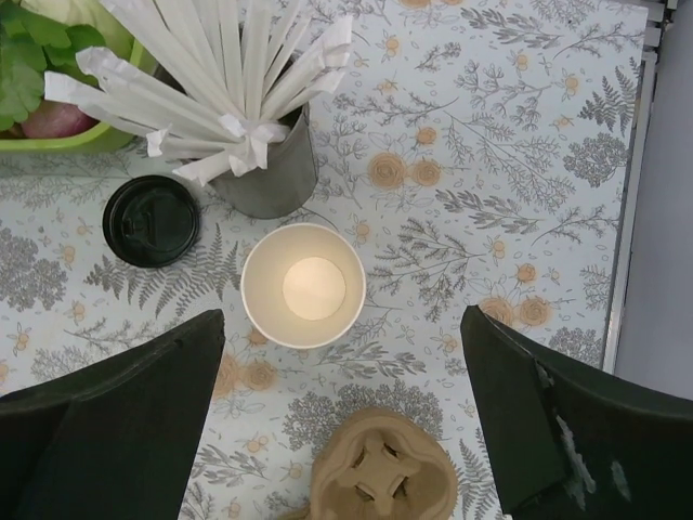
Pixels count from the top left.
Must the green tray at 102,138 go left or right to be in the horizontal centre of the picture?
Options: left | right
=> right
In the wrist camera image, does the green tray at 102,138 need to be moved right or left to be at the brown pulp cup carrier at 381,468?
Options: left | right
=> right
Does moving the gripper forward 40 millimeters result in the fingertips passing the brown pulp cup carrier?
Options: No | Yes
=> Yes
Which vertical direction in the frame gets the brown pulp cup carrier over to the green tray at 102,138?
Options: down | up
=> up
